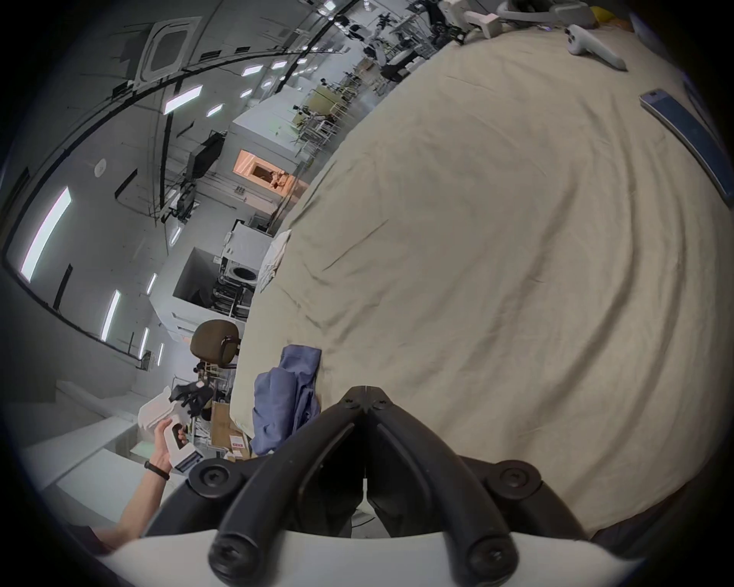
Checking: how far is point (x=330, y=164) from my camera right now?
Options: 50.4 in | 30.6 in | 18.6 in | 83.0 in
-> 30.6 in
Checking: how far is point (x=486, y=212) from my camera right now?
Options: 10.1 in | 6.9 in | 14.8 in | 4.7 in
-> 6.9 in
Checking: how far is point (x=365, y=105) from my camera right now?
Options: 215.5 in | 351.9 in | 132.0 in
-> 132.0 in
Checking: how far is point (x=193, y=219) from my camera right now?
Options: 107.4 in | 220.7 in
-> 220.7 in
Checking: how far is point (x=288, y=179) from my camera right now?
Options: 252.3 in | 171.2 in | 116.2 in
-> 252.3 in
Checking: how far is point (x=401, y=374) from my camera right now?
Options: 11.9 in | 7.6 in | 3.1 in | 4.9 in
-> 7.6 in
